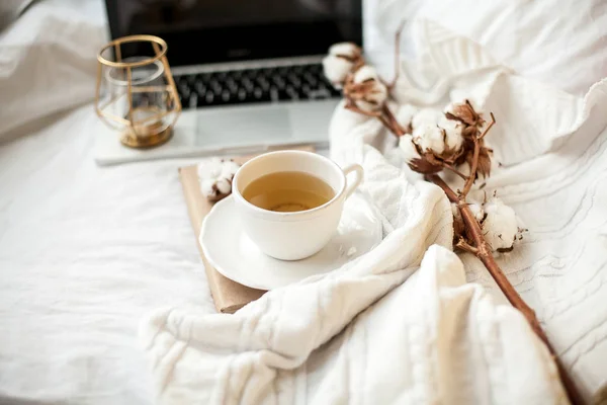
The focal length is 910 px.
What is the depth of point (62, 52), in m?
1.033
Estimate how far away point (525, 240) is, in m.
0.782
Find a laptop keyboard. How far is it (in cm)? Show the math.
Location: (254, 86)
Endpoints: (177, 90), (337, 90)
Apparent size = 337 - 177 = 160 px
Actual size ≈ 18.7 cm
Distance = focal length * actual size / apparent size = 910 * 18.7 / 160 = 106.4 cm
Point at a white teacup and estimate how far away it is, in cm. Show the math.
Location: (294, 223)
Endpoints: (247, 234), (359, 165)
Apparent size = sqrt((359 - 247)^2 + (234 - 165)^2) = 132 px
Actual size ≈ 11.1 cm
Distance = focal length * actual size / apparent size = 910 * 11.1 / 132 = 76.5 cm
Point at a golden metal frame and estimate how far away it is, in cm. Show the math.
Location: (138, 127)
Endpoints: (129, 35), (146, 147)
Apparent size = sqrt((146 - 129)^2 + (147 - 35)^2) = 113 px
Actual size ≈ 12.0 cm
Distance = focal length * actual size / apparent size = 910 * 12.0 / 113 = 96.6 cm
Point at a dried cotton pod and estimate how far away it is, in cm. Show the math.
Location: (499, 225)
Endpoints: (494, 197), (504, 251)
Apparent size = sqrt((504 - 494)^2 + (251 - 197)^2) = 55 px
Actual size ≈ 4.6 cm
Distance = focal length * actual size / apparent size = 910 * 4.6 / 55 = 76.1 cm
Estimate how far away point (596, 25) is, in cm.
82.4
